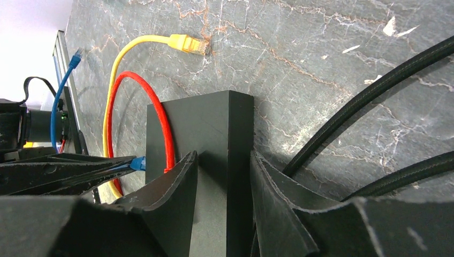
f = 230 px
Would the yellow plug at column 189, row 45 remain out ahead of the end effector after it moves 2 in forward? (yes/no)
yes
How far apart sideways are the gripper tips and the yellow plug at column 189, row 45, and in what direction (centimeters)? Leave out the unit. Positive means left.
3
